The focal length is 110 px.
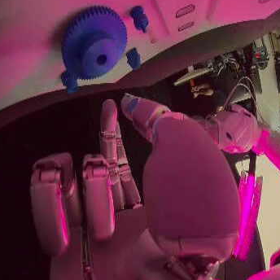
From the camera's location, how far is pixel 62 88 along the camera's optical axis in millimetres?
139

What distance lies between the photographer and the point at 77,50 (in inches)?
2.61

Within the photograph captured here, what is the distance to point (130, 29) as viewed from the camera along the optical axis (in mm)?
102

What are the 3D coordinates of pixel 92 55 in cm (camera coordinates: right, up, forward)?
(-3.6, 5.1, 7.0)

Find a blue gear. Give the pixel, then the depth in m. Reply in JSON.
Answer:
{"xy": [94, 41], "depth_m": 0.063}

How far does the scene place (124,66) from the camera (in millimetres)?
199

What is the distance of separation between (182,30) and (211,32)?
4.23 inches

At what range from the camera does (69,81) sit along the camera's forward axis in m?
0.113

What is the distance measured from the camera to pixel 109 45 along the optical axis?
72mm

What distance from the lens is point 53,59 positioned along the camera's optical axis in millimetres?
78

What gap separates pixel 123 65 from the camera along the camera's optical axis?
19.2 centimetres

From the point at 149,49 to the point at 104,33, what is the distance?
0.132 metres

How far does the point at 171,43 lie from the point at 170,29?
74mm

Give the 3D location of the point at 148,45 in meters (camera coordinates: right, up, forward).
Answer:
(0.013, 0.123, 0.154)
